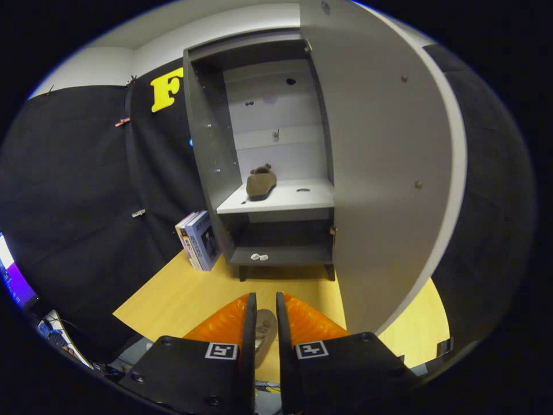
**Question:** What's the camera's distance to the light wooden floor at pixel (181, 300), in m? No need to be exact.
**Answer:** 0.55

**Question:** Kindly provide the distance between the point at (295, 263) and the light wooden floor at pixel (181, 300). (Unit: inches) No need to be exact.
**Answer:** 18

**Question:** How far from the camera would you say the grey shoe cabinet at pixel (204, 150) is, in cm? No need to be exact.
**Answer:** 48

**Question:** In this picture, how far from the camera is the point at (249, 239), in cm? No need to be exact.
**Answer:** 69

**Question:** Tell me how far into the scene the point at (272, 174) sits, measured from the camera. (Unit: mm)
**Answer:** 625

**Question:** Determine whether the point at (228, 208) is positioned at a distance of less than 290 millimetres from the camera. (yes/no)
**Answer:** No

